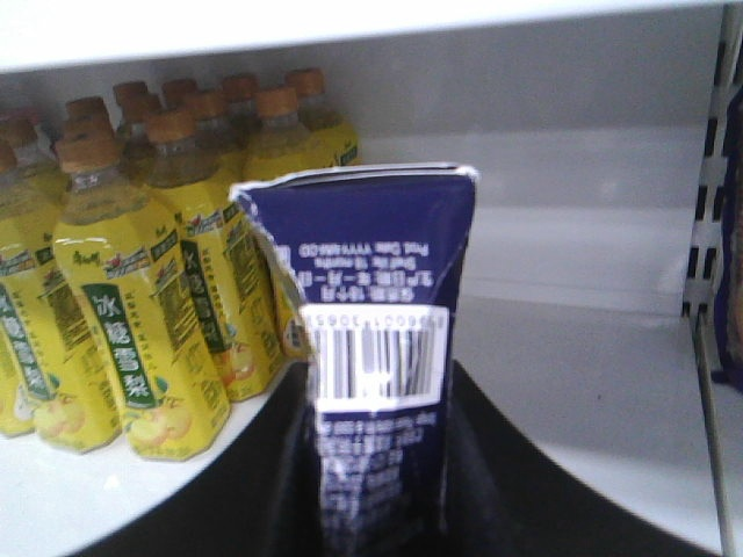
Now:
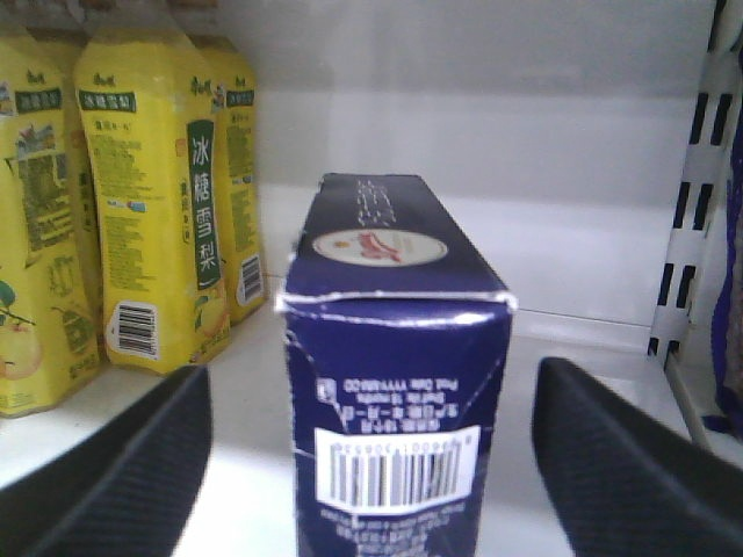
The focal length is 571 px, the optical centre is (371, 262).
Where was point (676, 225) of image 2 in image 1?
[697, 219]
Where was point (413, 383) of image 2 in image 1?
moved
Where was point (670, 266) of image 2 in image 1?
[695, 249]
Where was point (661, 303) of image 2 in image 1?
[690, 277]
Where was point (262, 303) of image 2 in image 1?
hidden
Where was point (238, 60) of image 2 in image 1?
[341, 125]
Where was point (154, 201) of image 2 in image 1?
hidden
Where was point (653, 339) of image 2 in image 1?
[685, 303]
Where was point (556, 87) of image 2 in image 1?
[591, 121]
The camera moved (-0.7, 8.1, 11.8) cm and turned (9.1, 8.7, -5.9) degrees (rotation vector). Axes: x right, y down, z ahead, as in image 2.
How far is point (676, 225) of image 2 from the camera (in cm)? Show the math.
In image 1: (697, 219)
Lens distortion: small
Corrected for the turn = (697, 219) rotated by (-9.1, -8.7, 5.9) degrees = (590, 337)
Shift in y = 337 - 225 = 112 px
Pixels from centre = 337 - 262 = 75 px
Depth = (focal length * move down - pixels from centre * move ahead) / shift = (571 * 8.1 - 75 * 11.8) / 112 = (4625.1 - 885) / 112 = 3740.1 / 112 = 33.4 cm
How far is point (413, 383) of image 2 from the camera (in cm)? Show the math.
In image 1: it moved, so can't triangulate
Depth by eye: about 10.2 cm
